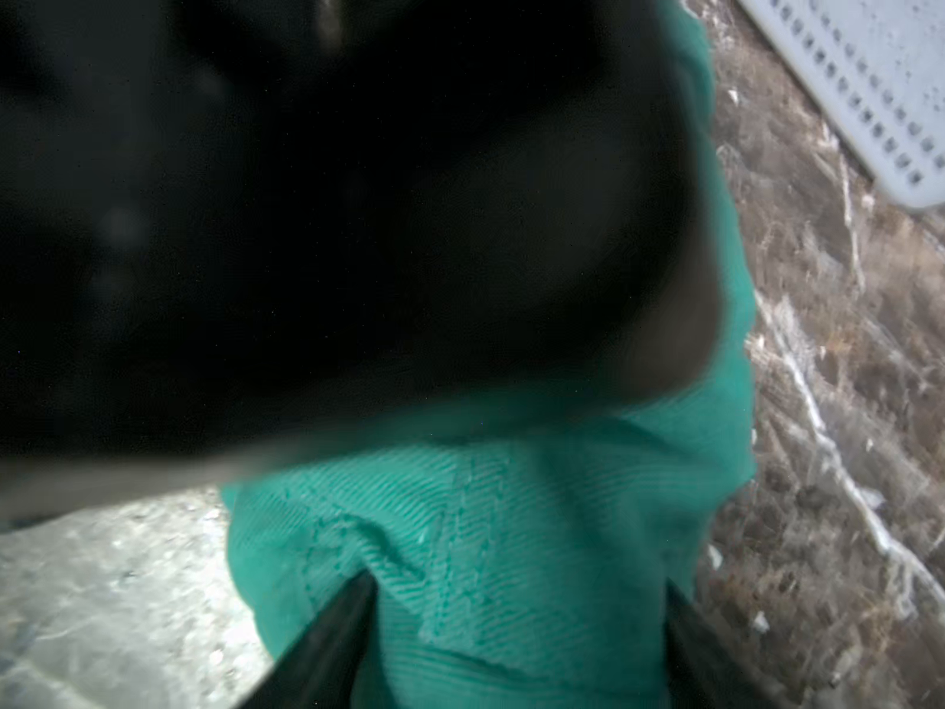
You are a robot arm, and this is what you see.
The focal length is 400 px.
### How far ahead of the fingertips, along the approach axis, is the white perforated basket at pixel x=942, y=82 (m)?
0.166

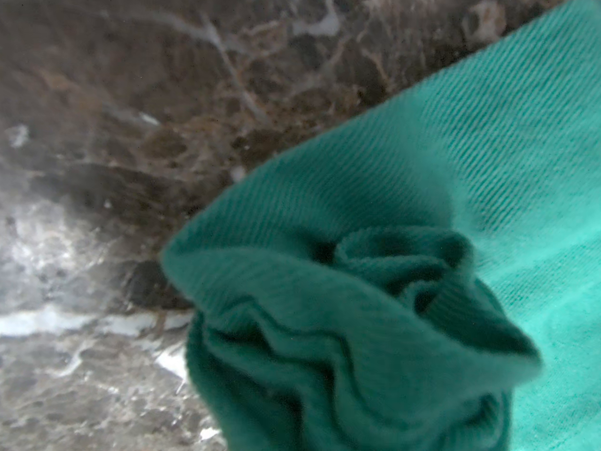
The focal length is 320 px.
### How far ahead of the fingertips, along the approach axis, is the fabric at pixel x=560, y=213 (m)?
0.033

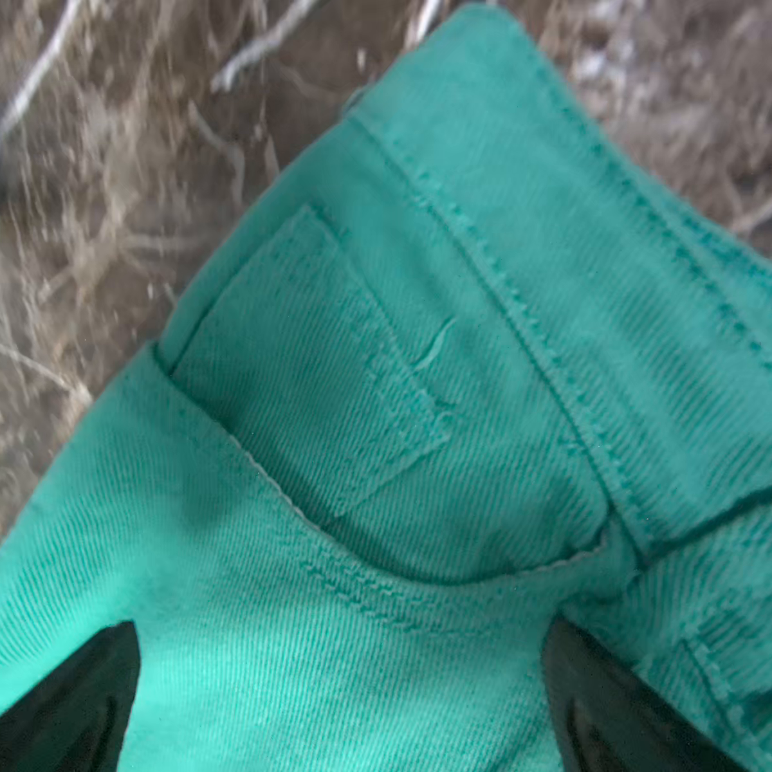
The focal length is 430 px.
### How far ahead of the fingertips, along the approach axis, is the sewn patch pocket at pixel x=292, y=365 (m)?
0.037

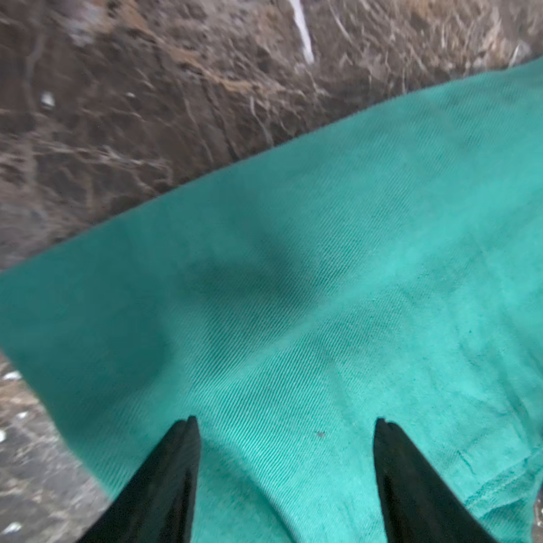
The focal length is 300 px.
### How far ahead of the fingertips, along the approach axis, is the cloth at pixel x=452, y=266 (m)?
0.071

